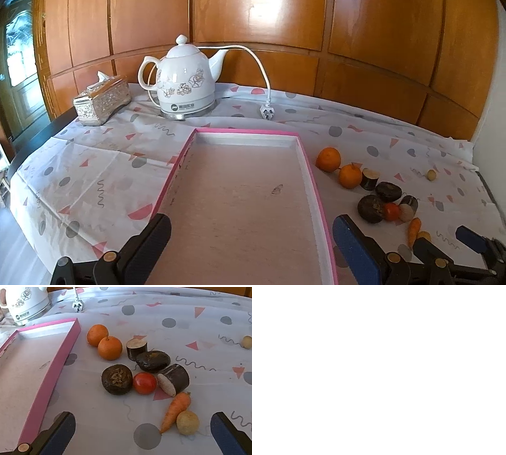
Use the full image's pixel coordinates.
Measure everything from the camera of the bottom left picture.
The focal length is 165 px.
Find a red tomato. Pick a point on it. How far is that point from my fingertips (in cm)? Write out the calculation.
Where the fingertips would meet: pixel (143, 409), depth ≈ 12.9 cm
Red tomato: pixel (144, 383), depth ≈ 20.5 cm
Ahead = object depth - fingertip depth = 20.5 - 12.9 = 7.6 cm
Right of the fingertips ≈ 0.2 cm
Down from the fingertips ≈ -1.3 cm
Total distance = √(ahead² + right² + down²) = √(7.6² + 0.2² + (-1.3)²) = 7.7 cm
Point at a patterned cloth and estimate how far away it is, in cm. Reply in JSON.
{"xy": [226, 380], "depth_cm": 22.5}
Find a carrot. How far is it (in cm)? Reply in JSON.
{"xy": [175, 411], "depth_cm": 17.9}
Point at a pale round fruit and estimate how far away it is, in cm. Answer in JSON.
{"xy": [188, 422], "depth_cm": 16.0}
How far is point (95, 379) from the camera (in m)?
0.233
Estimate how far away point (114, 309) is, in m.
0.373
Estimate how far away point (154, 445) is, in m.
0.161
